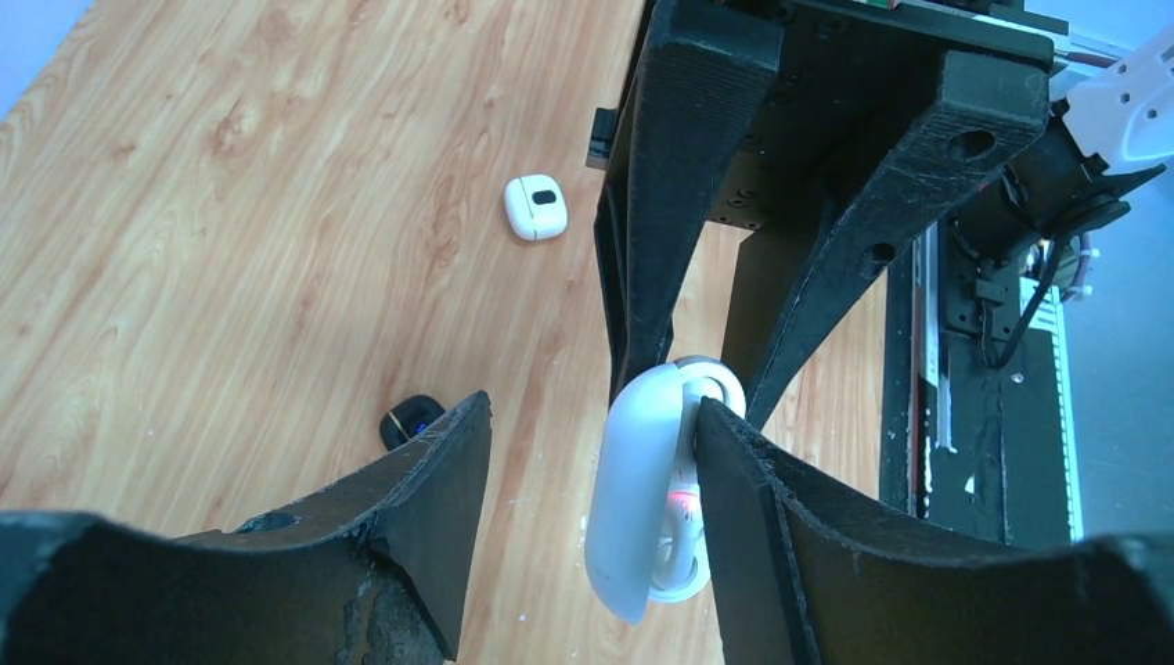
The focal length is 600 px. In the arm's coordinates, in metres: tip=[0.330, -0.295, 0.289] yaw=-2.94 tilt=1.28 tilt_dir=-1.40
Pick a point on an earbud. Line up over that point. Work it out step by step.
Earbud: pixel (645, 522)
Going straight down, the gripper lands at: (551, 518)
Gap right in the image ≈ 0.013 m
Gap up in the image ≈ -0.028 m
Image right, in the arm's axes = (cos(yaw), sin(yaw)) = (cos(-2.94), sin(-2.94)) = (-0.980, -0.200)
Image up, in the arm's axes = (-sin(yaw), cos(yaw)) = (0.200, -0.980)
Move = gap right * image right + gap up * image up = 0.013 * (-0.980, -0.200) + (-0.028) * (0.200, -0.980) = (-0.018, 0.025) m
New position = tip + move = (0.330, -0.295) + (-0.018, 0.025) = (0.312, -0.270) m
Length of the move = sqrt((-0.018)^2 + 0.025^2) = 0.031 m
Already lined up (within 0.02 m)? 0.031 >= 0.02, so no
